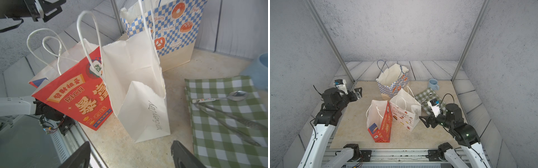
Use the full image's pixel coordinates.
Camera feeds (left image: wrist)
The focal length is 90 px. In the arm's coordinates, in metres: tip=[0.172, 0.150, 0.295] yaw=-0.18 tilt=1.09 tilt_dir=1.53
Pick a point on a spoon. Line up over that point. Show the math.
Spoon: pixel (235, 96)
Where the gripper would land: (152, 155)
Error right in the image ≈ 0.303 m
Error up in the image ≈ 0.159 m
Image right, in the arm's axes = (cos(yaw), sin(yaw)) = (cos(-0.18), sin(-0.18)) = (0.984, -0.179)
Image up, in the arm's axes = (-sin(yaw), cos(yaw)) = (0.179, 0.984)
Move = error right × image right + error up × image up = 0.303 × (0.984, -0.179) + 0.159 × (0.179, 0.984) = (0.327, 0.102) m
New position = tip + move = (0.172, 0.150) + (0.327, 0.102) = (0.499, 0.252) m
Distance to move = √(0.327² + 0.102²) = 0.343 m
Lined up already (within 0.02 m)? 0.343 ≥ 0.02, so no
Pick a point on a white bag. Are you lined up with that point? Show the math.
White bag: pixel (138, 87)
Where the gripper would land: (152, 155)
Error right in the image ≈ 0.000 m
Error up in the image ≈ 0.089 m
Image right, in the arm's axes = (cos(yaw), sin(yaw)) = (cos(-0.18), sin(-0.18)) = (0.984, -0.179)
Image up, in the arm's axes = (-sin(yaw), cos(yaw)) = (0.179, 0.984)
Move = error right × image right + error up × image up = 0.000 × (0.984, -0.179) + 0.089 × (0.179, 0.984) = (0.016, 0.088) m
New position = tip + move = (0.172, 0.150) + (0.016, 0.088) = (0.188, 0.238) m
Distance to move = √(0.016² + 0.088²) = 0.089 m
Lined up (within 0.02 m)? 0.089 ≥ 0.02, so no
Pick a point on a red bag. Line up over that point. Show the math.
Red bag: pixel (81, 96)
Where the gripper would land: (152, 155)
Error right in the image ≈ -0.194 m
Error up in the image ≈ 0.137 m
Image right, in the arm's axes = (cos(yaw), sin(yaw)) = (cos(-0.18), sin(-0.18)) = (0.984, -0.179)
Image up, in the arm's axes = (-sin(yaw), cos(yaw)) = (0.179, 0.984)
Move = error right × image right + error up × image up = -0.194 × (0.984, -0.179) + 0.137 × (0.179, 0.984) = (-0.166, 0.170) m
New position = tip + move = (0.172, 0.150) + (-0.166, 0.170) = (0.006, 0.320) m
Distance to move = √((-0.166)² + 0.170²) = 0.238 m
Lined up already (within 0.02 m)? 0.238 ≥ 0.02, so no
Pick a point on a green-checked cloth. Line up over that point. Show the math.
Green-checked cloth: pixel (224, 117)
Where the gripper would land: (152, 155)
Error right in the image ≈ 0.249 m
Error up in the image ≈ 0.098 m
Image right, in the arm's axes = (cos(yaw), sin(yaw)) = (cos(-0.18), sin(-0.18)) = (0.984, -0.179)
Image up, in the arm's axes = (-sin(yaw), cos(yaw)) = (0.179, 0.984)
Move = error right × image right + error up × image up = 0.249 × (0.984, -0.179) + 0.098 × (0.179, 0.984) = (0.263, 0.052) m
New position = tip + move = (0.172, 0.150) + (0.263, 0.052) = (0.435, 0.202) m
Distance to move = √(0.263² + 0.052²) = 0.268 m
Lined up already (within 0.02 m)? 0.268 ≥ 0.02, so no
